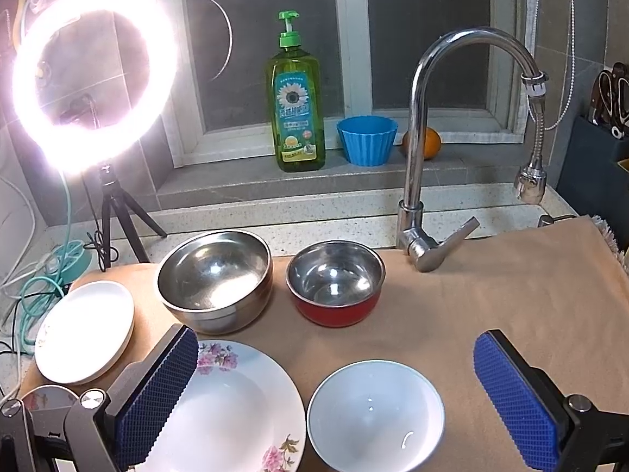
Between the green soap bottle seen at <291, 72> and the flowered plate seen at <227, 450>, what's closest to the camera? flowered plate
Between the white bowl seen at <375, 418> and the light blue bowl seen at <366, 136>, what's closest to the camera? white bowl
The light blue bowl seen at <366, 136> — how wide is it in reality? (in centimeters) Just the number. 9.1
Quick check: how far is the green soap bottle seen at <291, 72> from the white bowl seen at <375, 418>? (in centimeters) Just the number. 47.9
